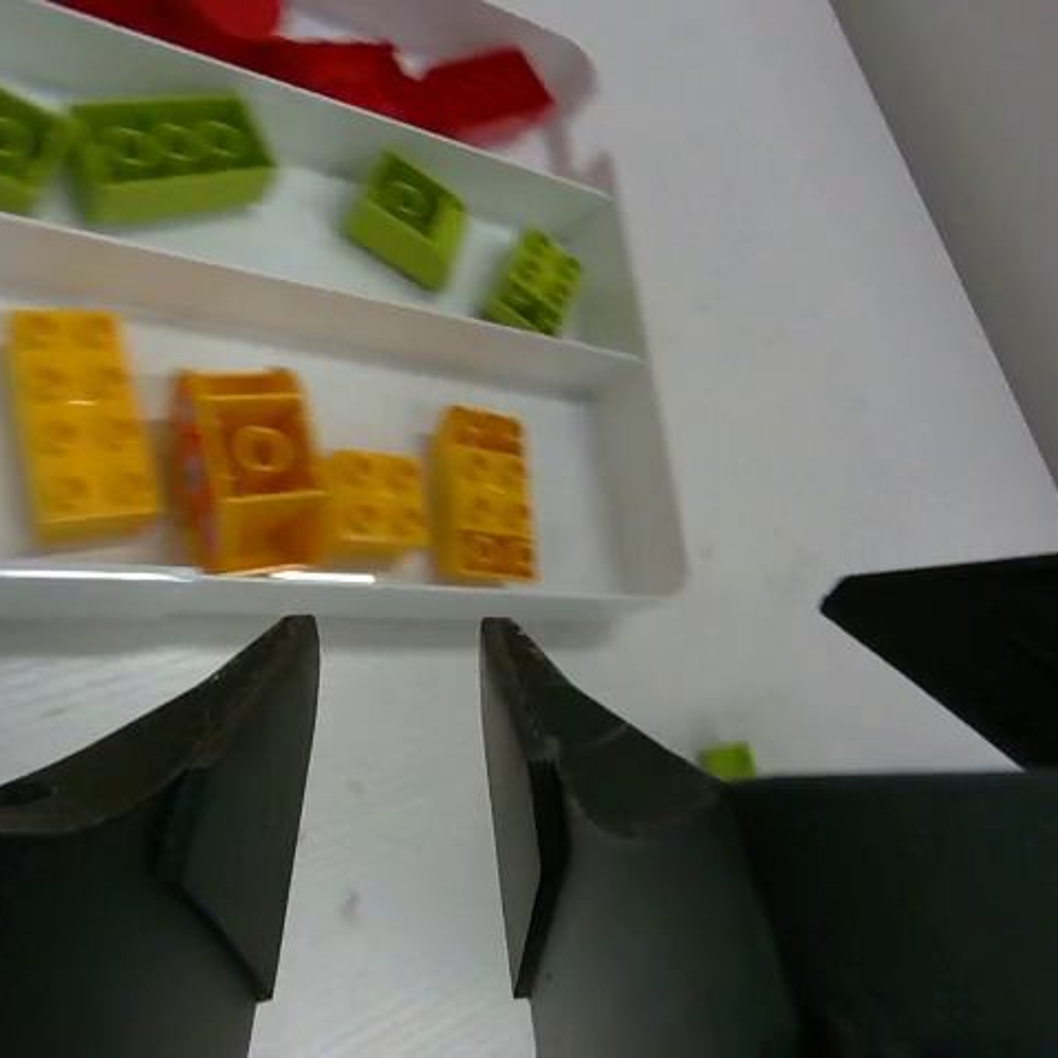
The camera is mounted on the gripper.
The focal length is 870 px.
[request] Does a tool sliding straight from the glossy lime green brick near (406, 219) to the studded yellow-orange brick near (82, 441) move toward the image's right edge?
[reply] no
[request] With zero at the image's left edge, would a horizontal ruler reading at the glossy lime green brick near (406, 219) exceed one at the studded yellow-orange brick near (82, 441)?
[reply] yes
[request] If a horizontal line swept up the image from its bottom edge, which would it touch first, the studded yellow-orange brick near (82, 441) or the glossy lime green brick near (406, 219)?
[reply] the studded yellow-orange brick
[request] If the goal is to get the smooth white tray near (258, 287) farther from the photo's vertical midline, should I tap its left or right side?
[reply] right
